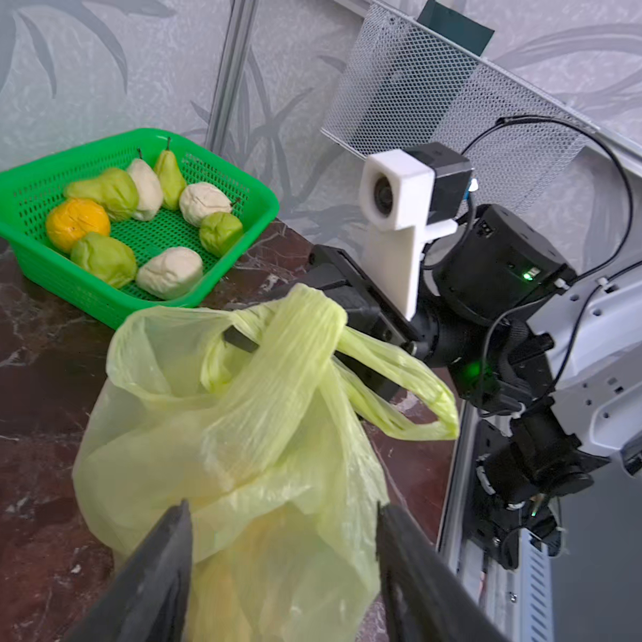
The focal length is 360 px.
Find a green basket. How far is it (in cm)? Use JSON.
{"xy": [17, 197], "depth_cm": 42.2}
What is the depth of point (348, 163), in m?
0.734
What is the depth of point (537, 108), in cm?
51.8
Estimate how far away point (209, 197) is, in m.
0.600
